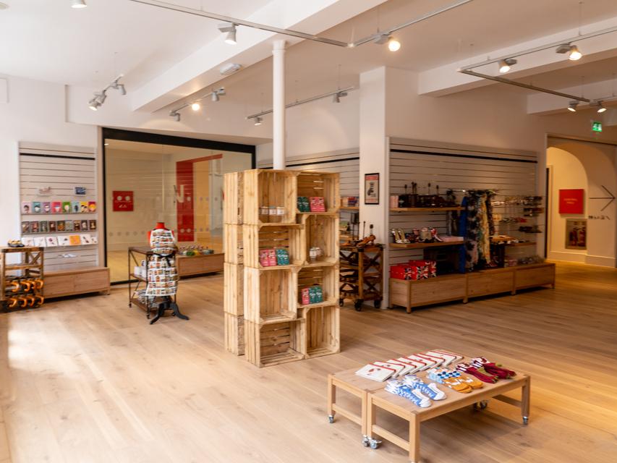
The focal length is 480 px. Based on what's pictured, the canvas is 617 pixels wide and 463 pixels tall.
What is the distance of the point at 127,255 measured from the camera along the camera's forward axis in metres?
9.95

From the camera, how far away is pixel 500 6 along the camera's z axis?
211 inches

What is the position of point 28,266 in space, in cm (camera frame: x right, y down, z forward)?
(-434, 54, 753)

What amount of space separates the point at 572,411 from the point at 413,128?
5.15 meters

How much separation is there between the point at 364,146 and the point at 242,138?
403 cm

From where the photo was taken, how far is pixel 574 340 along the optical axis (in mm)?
5937

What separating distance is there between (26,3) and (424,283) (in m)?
6.26

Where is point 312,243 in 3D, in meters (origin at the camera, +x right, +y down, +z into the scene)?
(0.05, 0.14, 5.59)

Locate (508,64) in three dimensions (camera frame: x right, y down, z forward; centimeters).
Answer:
(256, -215, 616)

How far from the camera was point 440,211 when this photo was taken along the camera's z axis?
8.36 meters

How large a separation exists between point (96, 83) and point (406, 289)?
20.9 feet

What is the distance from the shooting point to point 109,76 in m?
8.05

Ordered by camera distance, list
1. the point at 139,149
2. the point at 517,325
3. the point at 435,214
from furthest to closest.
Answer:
the point at 139,149, the point at 435,214, the point at 517,325

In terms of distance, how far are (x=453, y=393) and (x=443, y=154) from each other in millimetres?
5802

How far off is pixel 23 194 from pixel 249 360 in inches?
220

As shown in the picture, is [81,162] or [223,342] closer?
[223,342]

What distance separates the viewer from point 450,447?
3.32 m

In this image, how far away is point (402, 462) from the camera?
10.3 feet

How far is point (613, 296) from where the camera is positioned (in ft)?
28.4

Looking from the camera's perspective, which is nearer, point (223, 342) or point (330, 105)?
point (223, 342)

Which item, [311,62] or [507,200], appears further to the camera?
[507,200]

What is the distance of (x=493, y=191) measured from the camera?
354 inches

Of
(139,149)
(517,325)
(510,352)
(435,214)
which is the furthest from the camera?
(139,149)
